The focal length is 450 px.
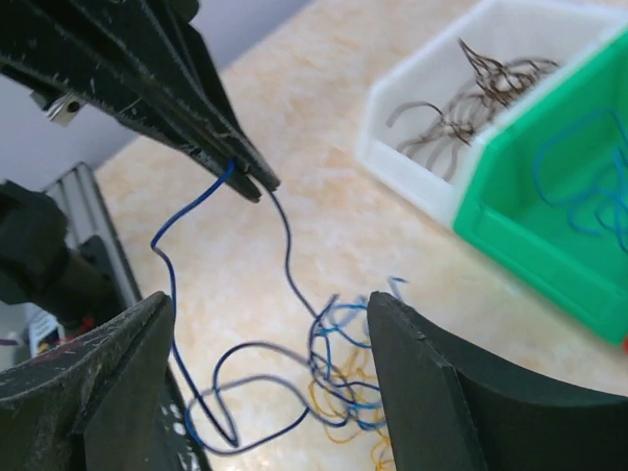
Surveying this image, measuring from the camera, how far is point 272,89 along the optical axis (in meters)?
0.591

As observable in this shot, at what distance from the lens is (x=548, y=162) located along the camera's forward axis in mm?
320

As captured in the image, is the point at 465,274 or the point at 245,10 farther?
the point at 245,10

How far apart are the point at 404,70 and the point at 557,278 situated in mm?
202

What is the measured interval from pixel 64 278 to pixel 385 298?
378 millimetres

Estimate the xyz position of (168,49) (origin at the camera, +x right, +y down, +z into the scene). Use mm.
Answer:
(-44, -56, 132)

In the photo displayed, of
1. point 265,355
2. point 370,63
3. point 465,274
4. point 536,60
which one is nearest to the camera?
point 465,274

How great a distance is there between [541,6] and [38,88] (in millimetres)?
358

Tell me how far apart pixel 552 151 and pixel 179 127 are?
270mm

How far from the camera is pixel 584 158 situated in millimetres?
342

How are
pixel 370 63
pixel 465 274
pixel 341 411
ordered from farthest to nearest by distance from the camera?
pixel 370 63
pixel 465 274
pixel 341 411

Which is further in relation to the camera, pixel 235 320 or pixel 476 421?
pixel 235 320

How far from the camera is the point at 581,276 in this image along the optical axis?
0.256 meters

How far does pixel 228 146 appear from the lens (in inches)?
5.90

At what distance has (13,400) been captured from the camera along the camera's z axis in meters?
0.060

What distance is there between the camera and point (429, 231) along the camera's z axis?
367mm

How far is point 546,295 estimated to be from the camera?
0.274m

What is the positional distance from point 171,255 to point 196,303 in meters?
0.082

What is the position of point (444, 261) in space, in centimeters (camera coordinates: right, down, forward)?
(9.7, 1.9, 34.5)

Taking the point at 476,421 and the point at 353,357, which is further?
the point at 353,357

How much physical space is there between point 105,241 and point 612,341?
1.653ft

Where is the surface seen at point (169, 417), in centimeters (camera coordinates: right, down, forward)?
(-11.7, 14.6, 35.4)

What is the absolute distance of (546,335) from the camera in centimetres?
28.8
